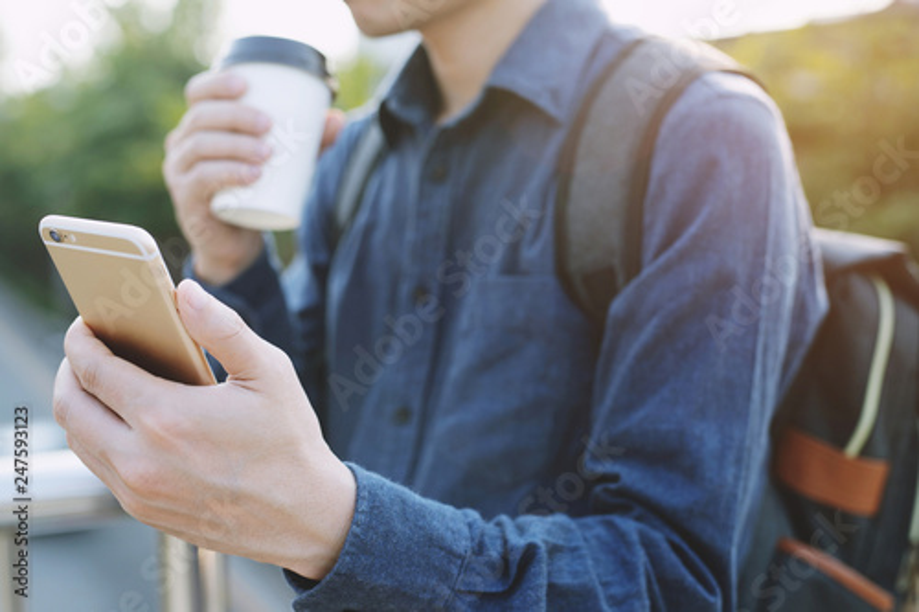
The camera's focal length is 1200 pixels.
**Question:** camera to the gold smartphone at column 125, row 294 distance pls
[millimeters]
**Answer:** 579 millimeters

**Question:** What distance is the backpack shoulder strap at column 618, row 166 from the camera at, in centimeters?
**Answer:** 72.6 centimeters

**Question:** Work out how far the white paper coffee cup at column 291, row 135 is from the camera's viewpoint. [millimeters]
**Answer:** 832 millimeters

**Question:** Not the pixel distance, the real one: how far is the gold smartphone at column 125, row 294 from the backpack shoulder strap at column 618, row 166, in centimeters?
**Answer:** 30.6 centimeters

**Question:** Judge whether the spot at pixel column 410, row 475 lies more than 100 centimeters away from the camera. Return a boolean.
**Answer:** false

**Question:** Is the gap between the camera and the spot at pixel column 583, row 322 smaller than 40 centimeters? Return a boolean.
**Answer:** false

